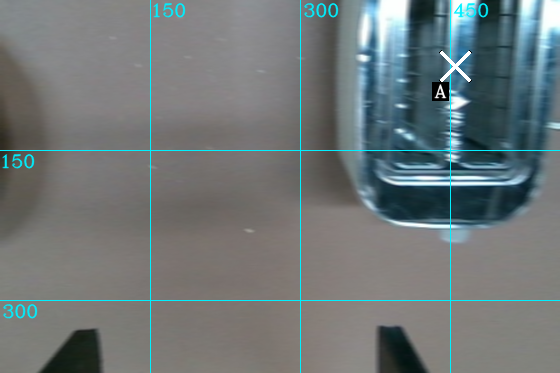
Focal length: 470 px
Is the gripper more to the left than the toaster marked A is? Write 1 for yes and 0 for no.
1
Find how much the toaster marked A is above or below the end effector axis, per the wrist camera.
0.112 metres up.
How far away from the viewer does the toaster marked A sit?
0.363 metres.
